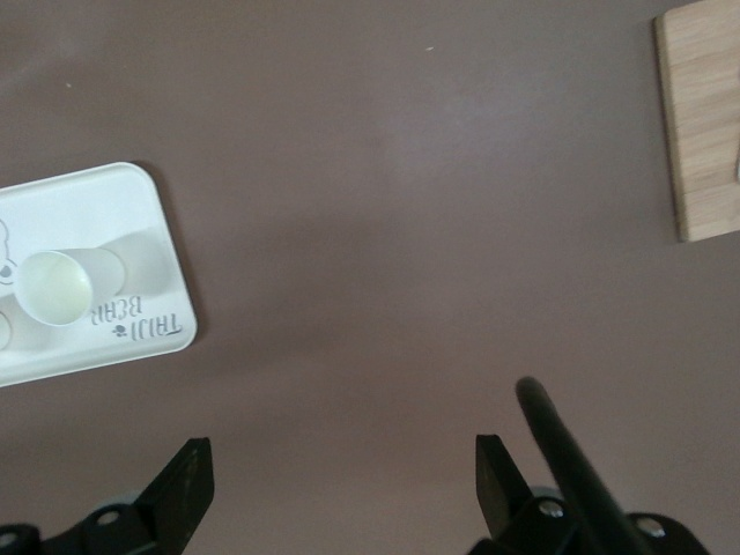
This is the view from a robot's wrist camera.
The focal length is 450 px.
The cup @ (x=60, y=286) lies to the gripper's left.
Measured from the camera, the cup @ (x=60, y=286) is 44 cm away.
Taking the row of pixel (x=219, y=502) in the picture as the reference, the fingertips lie above it.
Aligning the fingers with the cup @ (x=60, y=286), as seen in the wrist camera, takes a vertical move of 2 cm up.
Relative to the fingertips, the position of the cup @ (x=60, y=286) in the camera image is higher.
